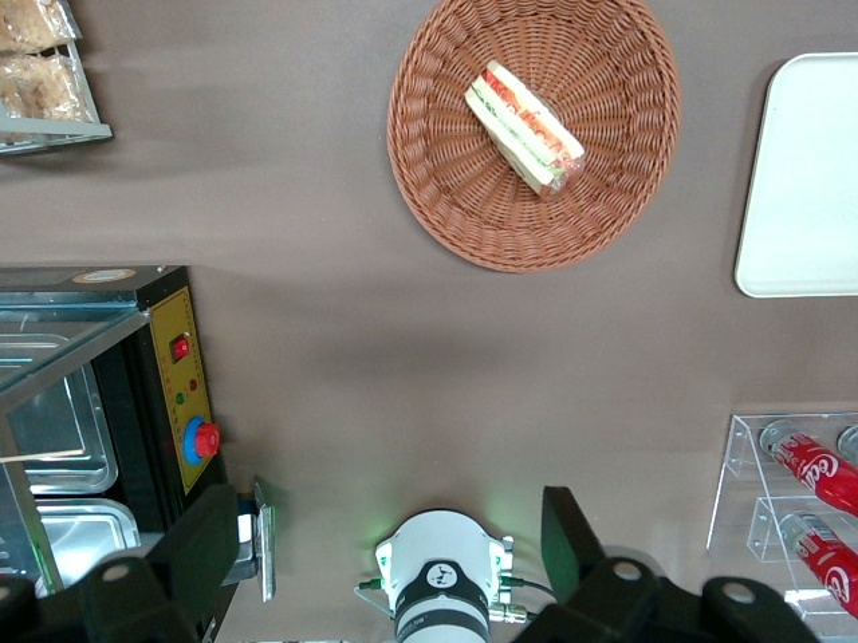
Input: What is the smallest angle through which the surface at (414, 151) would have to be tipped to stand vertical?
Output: 35 degrees.
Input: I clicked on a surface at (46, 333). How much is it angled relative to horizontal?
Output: 73 degrees.
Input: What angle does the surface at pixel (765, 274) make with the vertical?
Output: 89 degrees.
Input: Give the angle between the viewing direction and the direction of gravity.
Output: 19 degrees.
